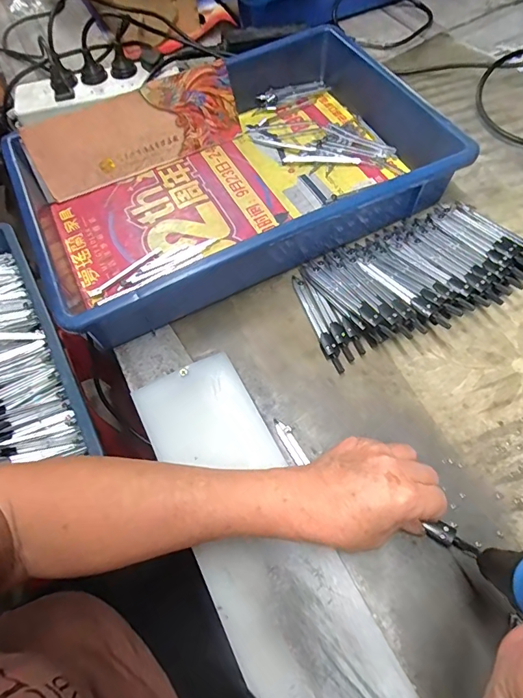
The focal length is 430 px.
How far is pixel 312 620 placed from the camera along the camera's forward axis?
0.30m

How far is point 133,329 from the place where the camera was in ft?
1.29

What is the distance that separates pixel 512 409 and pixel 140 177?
464 millimetres

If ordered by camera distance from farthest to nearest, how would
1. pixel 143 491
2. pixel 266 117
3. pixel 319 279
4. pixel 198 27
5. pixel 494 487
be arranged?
pixel 198 27
pixel 266 117
pixel 319 279
pixel 494 487
pixel 143 491

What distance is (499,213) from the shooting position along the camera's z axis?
0.47 metres

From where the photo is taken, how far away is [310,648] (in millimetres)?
292

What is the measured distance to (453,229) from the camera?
44.0 centimetres

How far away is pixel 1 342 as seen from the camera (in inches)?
21.63

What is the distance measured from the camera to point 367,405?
15.04 inches

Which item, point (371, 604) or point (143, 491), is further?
point (371, 604)

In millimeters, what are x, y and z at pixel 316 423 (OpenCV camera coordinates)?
(48, 64, 375)

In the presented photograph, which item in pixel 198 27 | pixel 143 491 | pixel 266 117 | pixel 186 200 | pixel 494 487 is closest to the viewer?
pixel 143 491

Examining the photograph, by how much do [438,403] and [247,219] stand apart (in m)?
0.27

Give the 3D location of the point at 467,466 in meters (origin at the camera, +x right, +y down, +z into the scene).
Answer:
(0.167, 0.094, 0.353)

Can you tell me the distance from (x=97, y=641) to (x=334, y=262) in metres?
0.39

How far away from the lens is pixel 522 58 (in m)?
0.56

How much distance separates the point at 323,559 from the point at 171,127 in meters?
0.48

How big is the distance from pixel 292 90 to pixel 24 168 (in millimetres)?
341

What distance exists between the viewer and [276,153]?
20.43 inches

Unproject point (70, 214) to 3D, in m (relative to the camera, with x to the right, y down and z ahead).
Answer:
(-0.216, -0.153, 0.480)

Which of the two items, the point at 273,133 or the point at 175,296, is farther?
the point at 273,133

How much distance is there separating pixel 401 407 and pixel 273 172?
12.22 inches

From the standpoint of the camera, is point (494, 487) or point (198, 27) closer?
point (494, 487)
